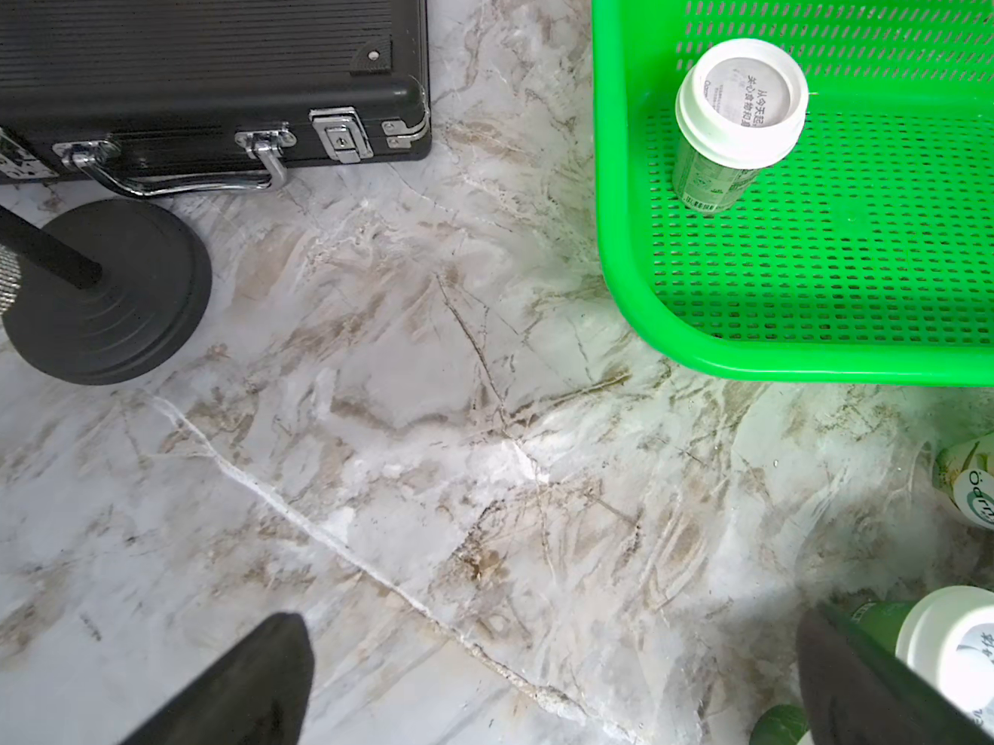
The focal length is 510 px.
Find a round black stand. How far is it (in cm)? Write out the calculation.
Location: (95, 336)
Opposite edges: (83, 383), (136, 201)
Span in the image = sqrt((136 - 83)^2 + (383 - 201)^2) = 190 px
Actual span: about 10.8 cm
Depth = focal length * actual span / span in the image = 510 * 10.8 / 190 = 29.0 cm
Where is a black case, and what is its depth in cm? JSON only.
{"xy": [185, 25], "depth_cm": 30.2}
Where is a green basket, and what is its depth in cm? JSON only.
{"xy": [989, 229], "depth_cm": 34.8}
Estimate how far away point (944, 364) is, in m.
0.216
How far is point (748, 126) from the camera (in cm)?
27.3
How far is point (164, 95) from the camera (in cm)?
28.7
